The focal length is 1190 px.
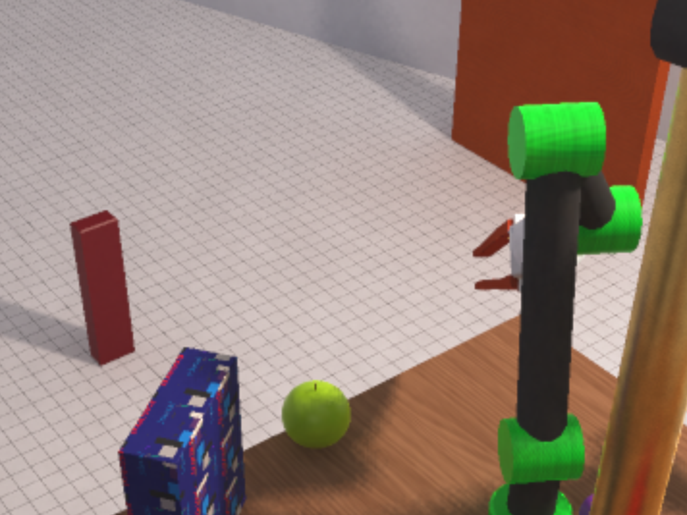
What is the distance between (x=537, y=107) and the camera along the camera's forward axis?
1.12m

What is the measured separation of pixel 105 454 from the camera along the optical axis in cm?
262.2

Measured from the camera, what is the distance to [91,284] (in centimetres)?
274.1

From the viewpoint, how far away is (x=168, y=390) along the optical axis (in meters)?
1.18

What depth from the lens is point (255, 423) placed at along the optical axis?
2.71 metres

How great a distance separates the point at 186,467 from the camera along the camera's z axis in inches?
44.20

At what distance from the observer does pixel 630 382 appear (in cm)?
89.0
